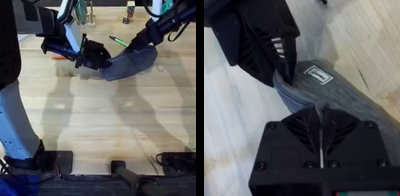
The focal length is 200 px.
farther from viewpoint the bag at pixel (361, 103) vs pixel (313, 179) ... The bag at pixel (361, 103)
depth at pixel (353, 91) ... 24.2 centimetres
depth difference (pixel (229, 35) farther than pixel (283, 157)) ... 11.1 centimetres
real distance pixel (313, 179) to the bag at pixel (361, 103) ... 14.9 centimetres
farther from camera (pixel (292, 180) vs pixel (345, 91)) ... Pixel (345, 91)
